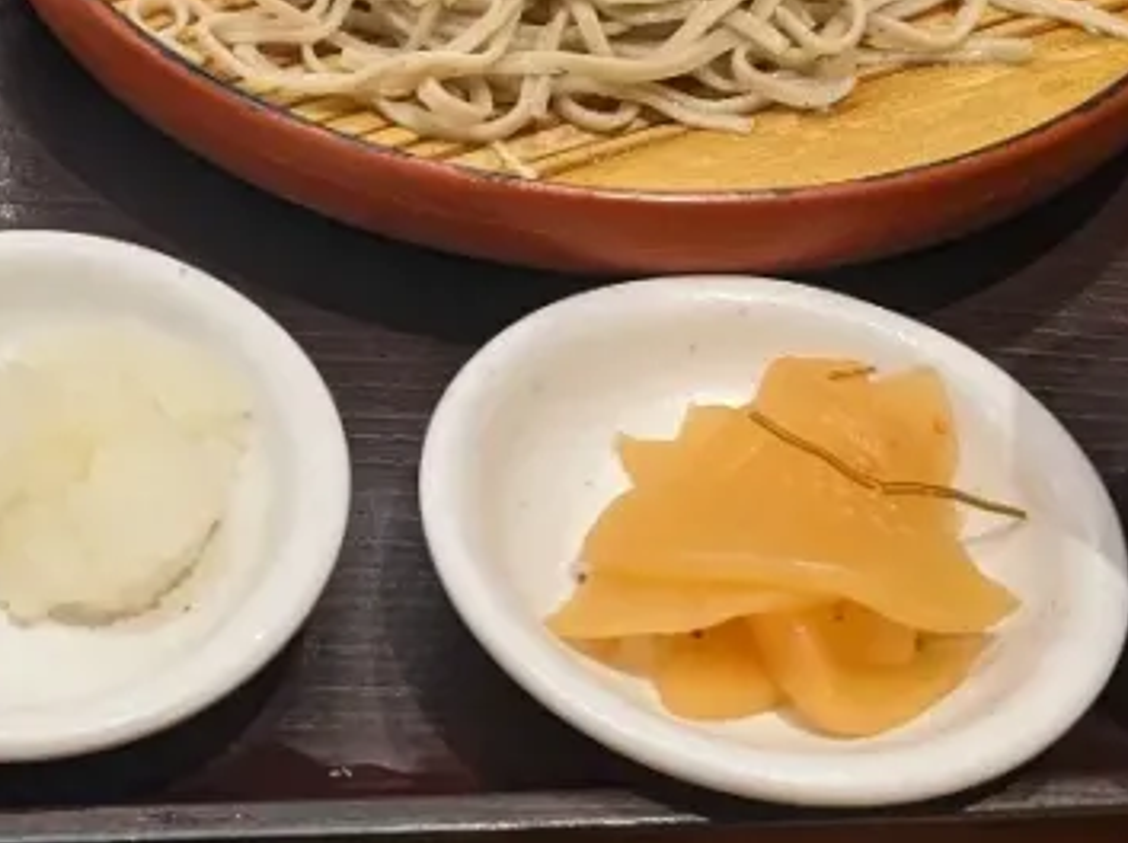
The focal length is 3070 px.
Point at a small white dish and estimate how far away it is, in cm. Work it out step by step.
Position in the image: (723, 349)
Opposite edges: (436, 419), (1120, 649)
Span in the image = √((1120 − 436)² + (649 − 419)²) = 722 px
Actual span ≈ 9.6 cm
Distance from the camera = focal length × actual span ÷ span in the image = 3070 × 9.6 ÷ 722 = 40.8 cm
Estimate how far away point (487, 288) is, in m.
0.450
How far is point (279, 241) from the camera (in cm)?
45.8
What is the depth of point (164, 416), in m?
0.415
